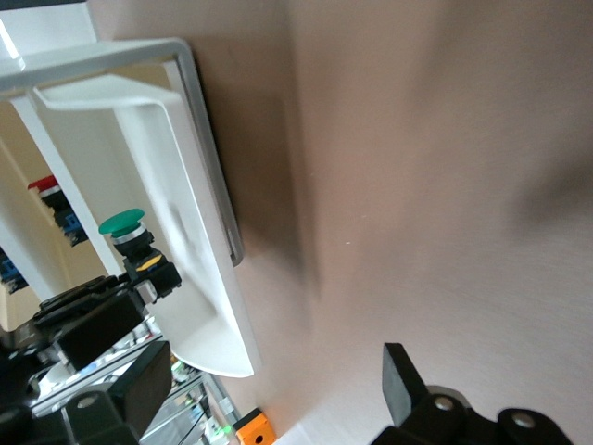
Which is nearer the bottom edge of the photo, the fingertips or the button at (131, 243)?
the fingertips

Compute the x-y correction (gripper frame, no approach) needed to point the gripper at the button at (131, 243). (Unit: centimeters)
left 15.1, then up 3.0

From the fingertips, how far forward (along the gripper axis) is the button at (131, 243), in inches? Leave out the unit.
7.2

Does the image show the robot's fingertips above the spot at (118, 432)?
yes

